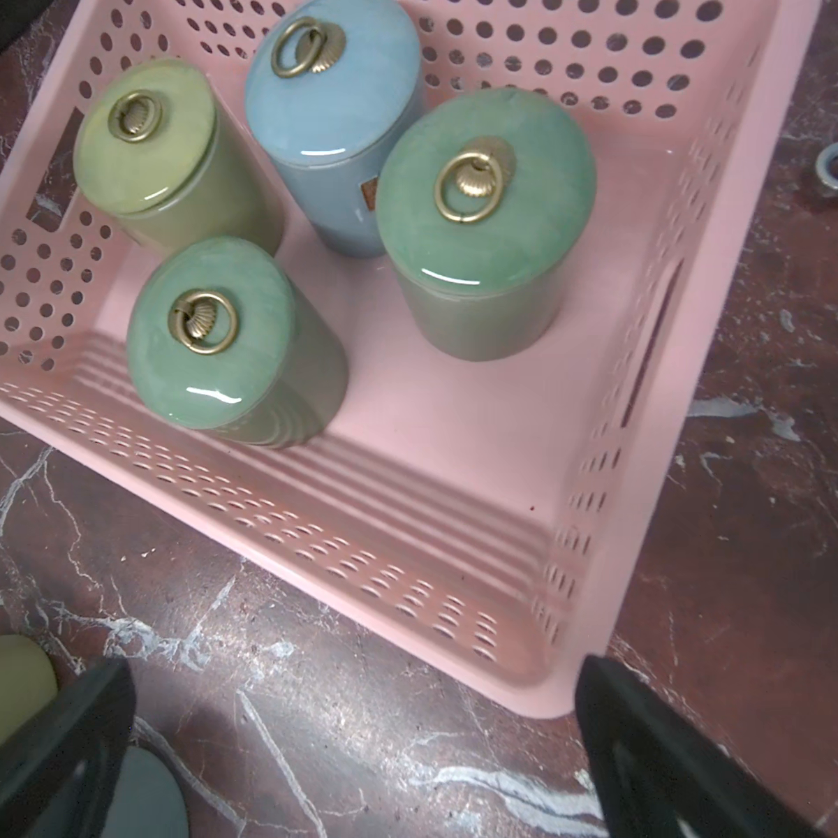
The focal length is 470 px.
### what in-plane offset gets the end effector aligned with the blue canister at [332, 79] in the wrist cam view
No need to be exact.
Left by 1 cm, then up by 12 cm.

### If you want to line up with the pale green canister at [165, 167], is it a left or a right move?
Left.

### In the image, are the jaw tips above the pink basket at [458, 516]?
No.

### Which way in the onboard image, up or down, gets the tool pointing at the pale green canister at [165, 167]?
Up.

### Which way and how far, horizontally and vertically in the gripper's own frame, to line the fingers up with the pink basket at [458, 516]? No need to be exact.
Right by 5 cm, then down by 6 cm.

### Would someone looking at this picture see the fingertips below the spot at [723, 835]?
No.

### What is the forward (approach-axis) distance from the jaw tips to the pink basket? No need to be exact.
Around 13 cm.

